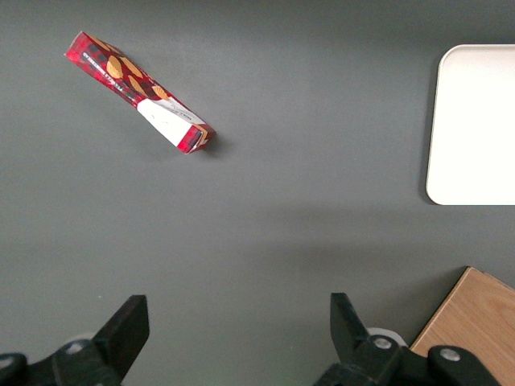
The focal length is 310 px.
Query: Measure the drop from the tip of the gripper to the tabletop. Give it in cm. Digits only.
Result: 40.2
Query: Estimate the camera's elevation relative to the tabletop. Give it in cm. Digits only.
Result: 55.1
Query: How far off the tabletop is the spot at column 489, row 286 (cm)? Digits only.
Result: 6.6
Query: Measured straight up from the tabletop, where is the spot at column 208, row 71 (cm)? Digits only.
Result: 0.0
